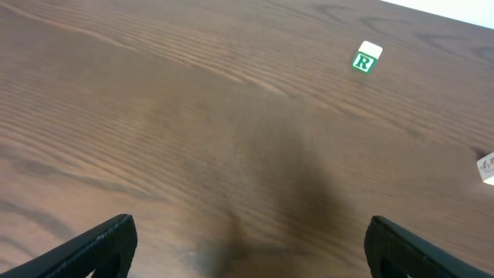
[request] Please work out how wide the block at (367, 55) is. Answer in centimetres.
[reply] roughly 2.9 cm
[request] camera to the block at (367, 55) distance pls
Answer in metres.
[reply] roughly 0.360 m
